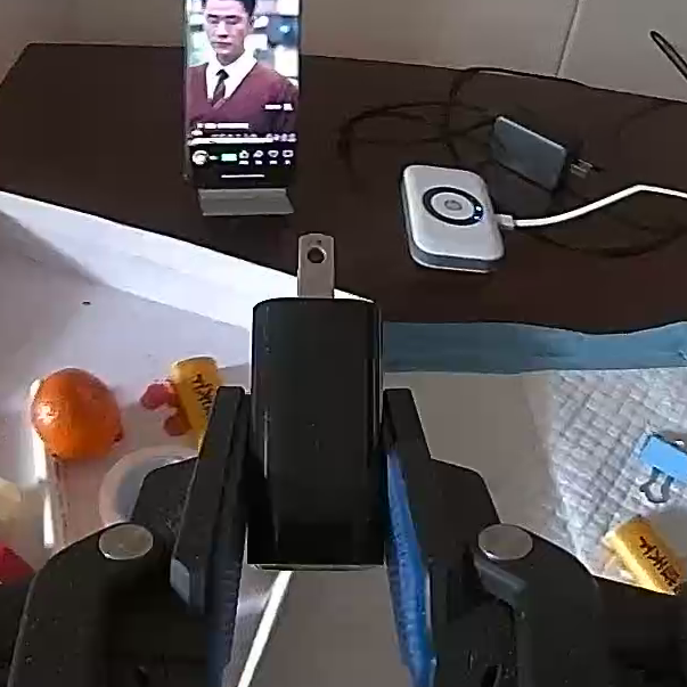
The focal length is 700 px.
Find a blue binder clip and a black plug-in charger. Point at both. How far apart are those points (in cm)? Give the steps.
Blue binder clip: at (667, 458), depth ≈ 32.1 cm
Black plug-in charger: at (317, 415), depth ≈ 10.9 cm
Gap in the image plane ≈ 20.4 cm
Depth gap = 32.1 − 10.9 = 21.2 cm
Straight-line distance = √(gap in the image plane² + depth gap²) = √(20.4² + 21.2²) = 29.4 cm
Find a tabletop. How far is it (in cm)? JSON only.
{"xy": [112, 96], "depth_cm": 56.1}
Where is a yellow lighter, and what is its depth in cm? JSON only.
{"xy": [648, 553], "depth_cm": 27.3}
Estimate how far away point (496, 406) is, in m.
0.353
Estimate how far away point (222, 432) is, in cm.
10.4
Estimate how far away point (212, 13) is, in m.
0.427
